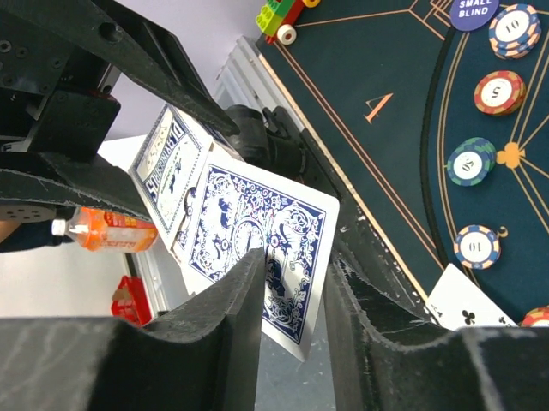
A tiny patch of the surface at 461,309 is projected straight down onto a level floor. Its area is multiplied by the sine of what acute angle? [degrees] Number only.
81
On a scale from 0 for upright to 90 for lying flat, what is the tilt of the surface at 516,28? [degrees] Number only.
88
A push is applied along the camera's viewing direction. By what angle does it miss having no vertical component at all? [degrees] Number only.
41
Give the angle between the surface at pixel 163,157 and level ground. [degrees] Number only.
4
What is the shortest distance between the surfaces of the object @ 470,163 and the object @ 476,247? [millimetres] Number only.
39
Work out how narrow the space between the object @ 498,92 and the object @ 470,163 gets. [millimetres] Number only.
22
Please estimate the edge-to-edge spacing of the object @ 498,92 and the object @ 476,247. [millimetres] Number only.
104
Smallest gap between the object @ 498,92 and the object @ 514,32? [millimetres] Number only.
12
